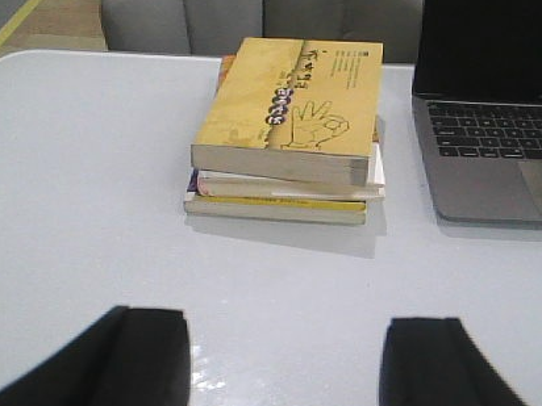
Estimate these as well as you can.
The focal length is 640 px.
Operator: The surface at (517, 343) — depth? Give it in metres.
Robot: about 0.445 metres
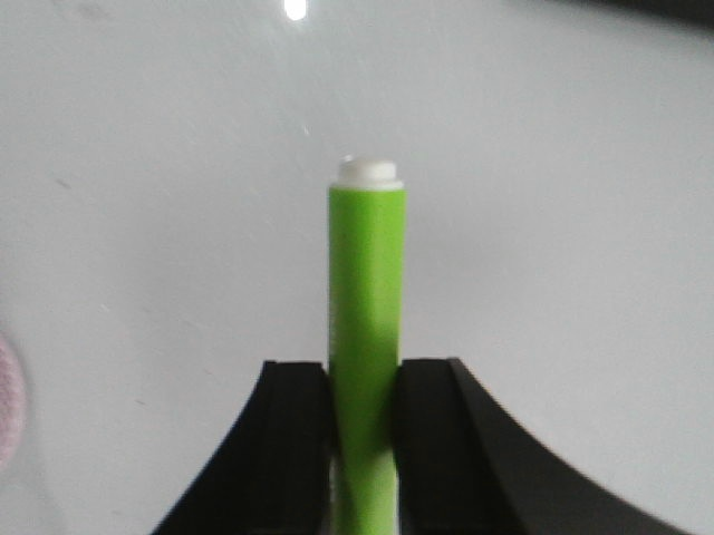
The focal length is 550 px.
Operator: The surface at (275, 144) — depth? Give it in metres.
Robot: about 0.230 metres
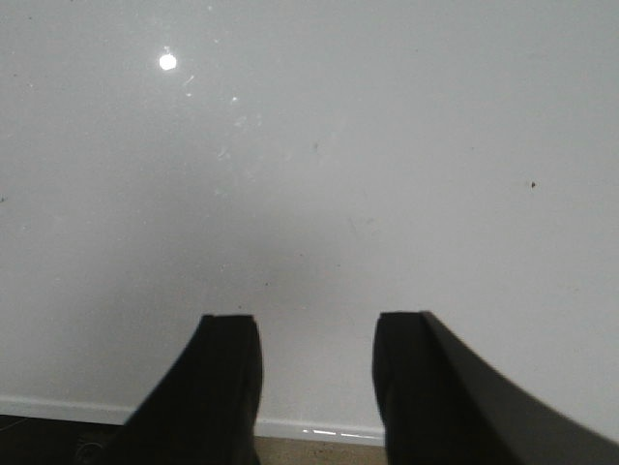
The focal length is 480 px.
Operator: The surface at (433, 265) — depth? Give it in metres.
Robot: about 0.312 metres
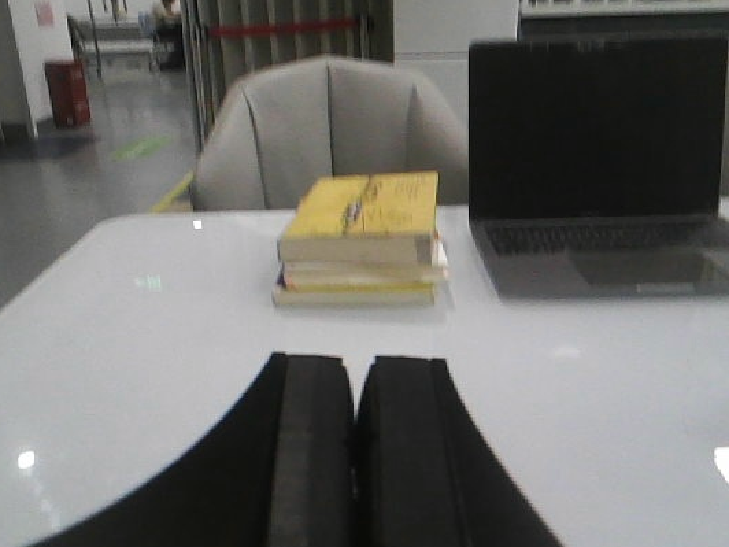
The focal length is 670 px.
Operator: The surface at (339, 110) — depth? Give it in metres.
Robot: about 1.162 metres
